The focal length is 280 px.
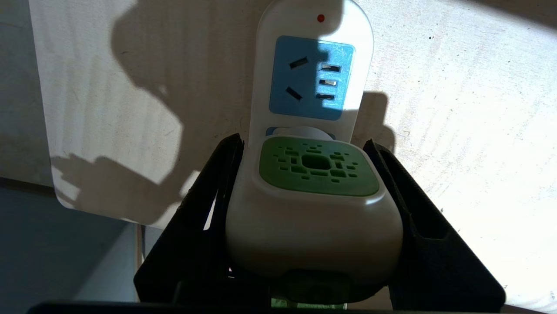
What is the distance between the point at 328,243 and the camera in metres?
0.07

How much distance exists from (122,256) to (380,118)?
1.20 m

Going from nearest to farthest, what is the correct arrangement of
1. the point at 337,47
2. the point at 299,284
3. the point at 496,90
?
the point at 299,284
the point at 337,47
the point at 496,90

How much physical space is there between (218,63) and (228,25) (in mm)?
20

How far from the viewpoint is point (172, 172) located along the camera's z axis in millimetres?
192

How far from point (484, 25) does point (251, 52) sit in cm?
11.7

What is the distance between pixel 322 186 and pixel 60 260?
1.19 m

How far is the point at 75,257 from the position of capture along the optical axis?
964mm

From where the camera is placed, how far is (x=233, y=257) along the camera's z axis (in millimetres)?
78

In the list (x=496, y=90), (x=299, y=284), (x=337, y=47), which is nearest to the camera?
(x=299, y=284)

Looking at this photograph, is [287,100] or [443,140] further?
[443,140]

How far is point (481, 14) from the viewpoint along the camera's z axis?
13.6 centimetres

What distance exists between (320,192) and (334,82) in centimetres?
6.4

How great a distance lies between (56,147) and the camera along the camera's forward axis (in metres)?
0.19

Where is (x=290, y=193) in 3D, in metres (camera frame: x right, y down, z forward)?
(0.003, 0.010, 0.077)

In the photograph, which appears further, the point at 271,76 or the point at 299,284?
the point at 271,76

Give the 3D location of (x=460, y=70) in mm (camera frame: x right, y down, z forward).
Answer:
(96, -46, 149)

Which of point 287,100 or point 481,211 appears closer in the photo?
point 287,100

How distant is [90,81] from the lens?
0.540ft

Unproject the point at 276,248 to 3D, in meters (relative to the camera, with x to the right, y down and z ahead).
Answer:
(-0.001, 0.023, 0.072)

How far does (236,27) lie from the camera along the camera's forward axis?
0.473 feet

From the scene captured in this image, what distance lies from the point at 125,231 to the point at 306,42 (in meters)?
1.20

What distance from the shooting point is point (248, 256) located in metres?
0.07
